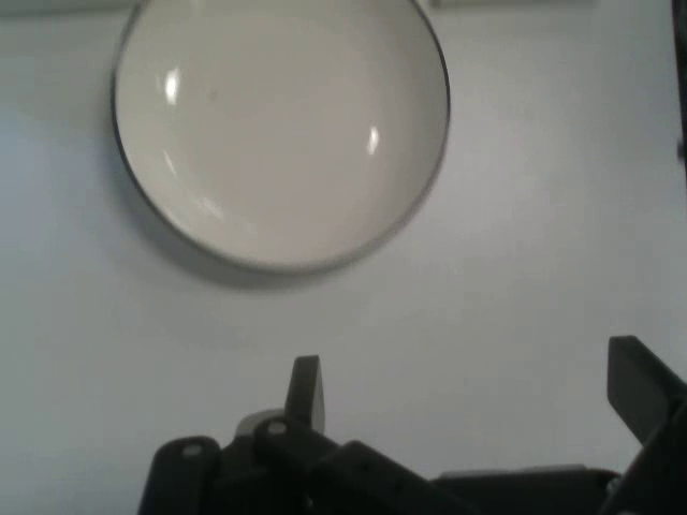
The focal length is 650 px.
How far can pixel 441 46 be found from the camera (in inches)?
15.66

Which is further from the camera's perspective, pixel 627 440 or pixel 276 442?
pixel 627 440

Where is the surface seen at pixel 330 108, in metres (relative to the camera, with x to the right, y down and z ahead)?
(-0.008, -0.087, 0.382)

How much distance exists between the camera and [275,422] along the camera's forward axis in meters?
0.128

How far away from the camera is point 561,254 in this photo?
393 mm

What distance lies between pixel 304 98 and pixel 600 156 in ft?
0.605

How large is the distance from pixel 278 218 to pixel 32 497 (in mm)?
200

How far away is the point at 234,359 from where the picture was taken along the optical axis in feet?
1.206

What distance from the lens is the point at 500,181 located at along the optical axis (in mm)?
393

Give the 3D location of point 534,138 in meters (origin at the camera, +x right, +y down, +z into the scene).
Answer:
(0.116, -0.072, 0.398)

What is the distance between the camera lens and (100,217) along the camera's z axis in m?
0.366

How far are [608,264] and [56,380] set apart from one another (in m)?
0.325

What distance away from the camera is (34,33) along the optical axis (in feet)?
1.221

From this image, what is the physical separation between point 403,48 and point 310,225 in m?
0.117

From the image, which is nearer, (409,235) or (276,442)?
(276,442)

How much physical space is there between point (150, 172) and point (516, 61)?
0.228 m

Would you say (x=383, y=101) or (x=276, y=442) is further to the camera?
(x=383, y=101)

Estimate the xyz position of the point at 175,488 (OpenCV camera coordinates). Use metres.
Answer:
(-0.028, 0.039, 0.109)

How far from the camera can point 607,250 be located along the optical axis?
0.397m

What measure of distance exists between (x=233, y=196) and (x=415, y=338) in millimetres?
133

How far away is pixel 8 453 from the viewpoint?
351 millimetres
